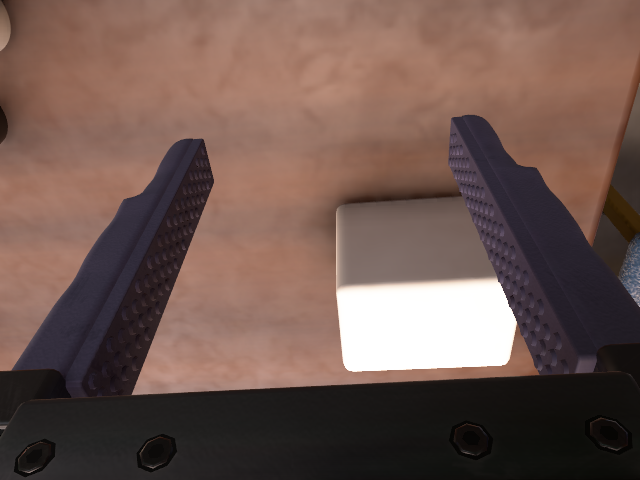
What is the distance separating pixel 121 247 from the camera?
0.369ft

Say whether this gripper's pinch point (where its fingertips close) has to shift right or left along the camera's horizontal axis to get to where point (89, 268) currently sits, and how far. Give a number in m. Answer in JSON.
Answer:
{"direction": "left", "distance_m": 0.053}

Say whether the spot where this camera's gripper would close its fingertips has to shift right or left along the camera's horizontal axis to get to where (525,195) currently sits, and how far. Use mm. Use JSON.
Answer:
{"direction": "right", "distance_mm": 45}

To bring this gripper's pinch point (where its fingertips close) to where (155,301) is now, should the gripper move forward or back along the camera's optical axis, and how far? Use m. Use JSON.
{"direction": "back", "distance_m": 0.050}

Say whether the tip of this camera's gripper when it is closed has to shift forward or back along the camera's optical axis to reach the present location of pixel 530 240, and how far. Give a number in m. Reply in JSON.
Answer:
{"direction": "back", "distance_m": 0.064}

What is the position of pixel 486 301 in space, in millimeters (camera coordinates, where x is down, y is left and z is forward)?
(43, -115, 340)

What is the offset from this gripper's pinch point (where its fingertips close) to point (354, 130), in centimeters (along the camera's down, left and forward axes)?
(-5.8, -2.5, 23.0)

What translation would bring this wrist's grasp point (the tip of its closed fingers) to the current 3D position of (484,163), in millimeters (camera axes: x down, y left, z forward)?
(10, -41, -35)

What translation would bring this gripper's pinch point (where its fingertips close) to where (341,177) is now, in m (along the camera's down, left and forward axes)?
(-0.023, -0.016, 0.256)

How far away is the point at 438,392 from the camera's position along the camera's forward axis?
62mm

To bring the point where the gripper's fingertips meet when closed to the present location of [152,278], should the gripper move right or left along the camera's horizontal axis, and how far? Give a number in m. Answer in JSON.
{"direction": "left", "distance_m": 0.042}

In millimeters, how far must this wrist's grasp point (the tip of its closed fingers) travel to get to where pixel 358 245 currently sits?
217

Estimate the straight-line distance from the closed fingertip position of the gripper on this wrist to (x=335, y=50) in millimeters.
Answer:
223

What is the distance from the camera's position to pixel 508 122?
389 millimetres

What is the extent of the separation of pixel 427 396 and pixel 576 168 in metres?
0.411

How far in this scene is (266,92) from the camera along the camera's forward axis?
0.379 meters

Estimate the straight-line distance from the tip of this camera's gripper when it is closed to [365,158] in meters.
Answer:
0.250

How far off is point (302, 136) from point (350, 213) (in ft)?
0.248

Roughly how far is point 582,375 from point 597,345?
0.063 ft

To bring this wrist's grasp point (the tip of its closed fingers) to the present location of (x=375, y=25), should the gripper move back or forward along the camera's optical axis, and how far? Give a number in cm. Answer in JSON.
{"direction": "forward", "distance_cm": 18.4}
